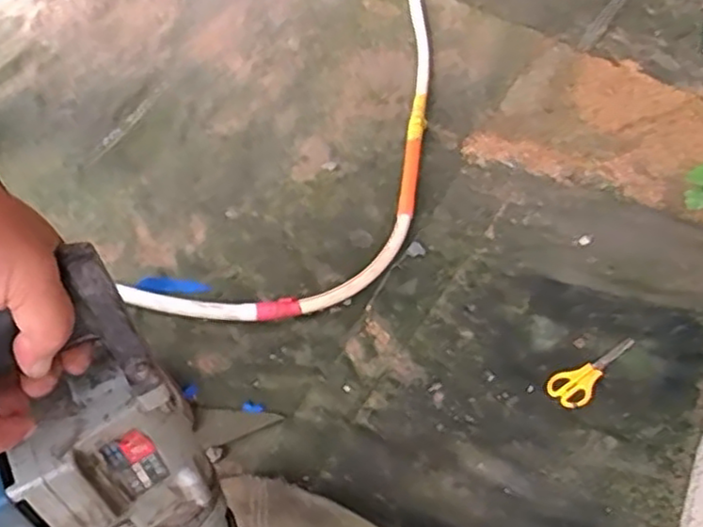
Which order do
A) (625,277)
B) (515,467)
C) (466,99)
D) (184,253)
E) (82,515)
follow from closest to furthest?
1. (82,515)
2. (515,467)
3. (625,277)
4. (184,253)
5. (466,99)

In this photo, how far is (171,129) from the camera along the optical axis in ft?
3.70

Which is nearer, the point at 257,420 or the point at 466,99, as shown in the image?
the point at 257,420

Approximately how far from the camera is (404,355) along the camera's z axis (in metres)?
0.88

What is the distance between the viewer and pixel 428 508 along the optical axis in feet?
2.45

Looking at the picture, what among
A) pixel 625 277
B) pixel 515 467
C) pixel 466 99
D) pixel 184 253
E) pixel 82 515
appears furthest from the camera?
pixel 466 99

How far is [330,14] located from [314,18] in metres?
0.03

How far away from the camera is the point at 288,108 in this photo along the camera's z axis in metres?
1.13

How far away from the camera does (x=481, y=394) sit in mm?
838

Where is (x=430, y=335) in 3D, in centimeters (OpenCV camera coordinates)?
(10.2, 9.3, 89.6)

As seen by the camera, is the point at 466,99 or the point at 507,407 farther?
the point at 466,99

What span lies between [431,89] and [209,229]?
0.43 meters

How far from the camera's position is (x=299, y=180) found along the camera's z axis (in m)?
1.06

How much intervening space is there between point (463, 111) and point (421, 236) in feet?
0.83

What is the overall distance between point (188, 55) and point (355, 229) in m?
0.47

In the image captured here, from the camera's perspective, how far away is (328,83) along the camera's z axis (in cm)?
114.9

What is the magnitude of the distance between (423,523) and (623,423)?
245mm

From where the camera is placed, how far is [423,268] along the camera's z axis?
37.85 inches

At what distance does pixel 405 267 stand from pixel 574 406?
0.29 meters

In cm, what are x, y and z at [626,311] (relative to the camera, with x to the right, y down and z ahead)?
(33.9, 5.9, 85.6)

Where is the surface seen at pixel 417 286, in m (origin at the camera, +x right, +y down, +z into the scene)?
(0.090, 0.031, 0.943)

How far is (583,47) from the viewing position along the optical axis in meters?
1.15

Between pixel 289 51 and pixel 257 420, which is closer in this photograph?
pixel 257 420
